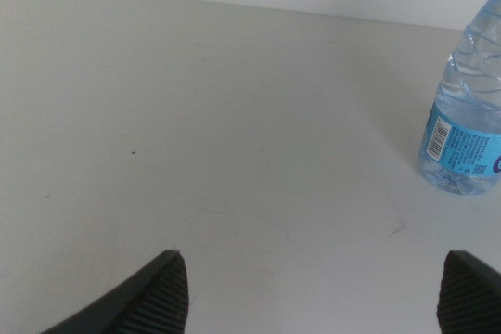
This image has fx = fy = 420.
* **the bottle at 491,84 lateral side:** right
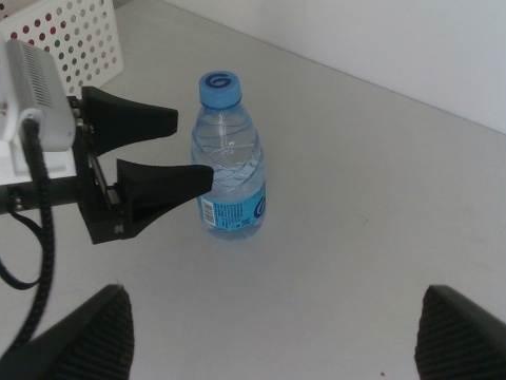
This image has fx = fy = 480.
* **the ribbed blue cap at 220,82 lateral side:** left
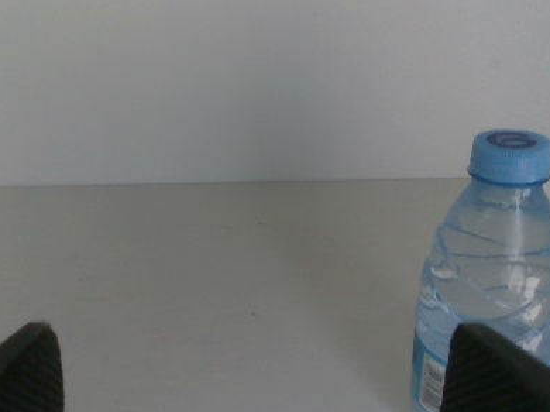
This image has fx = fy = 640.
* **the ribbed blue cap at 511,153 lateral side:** right
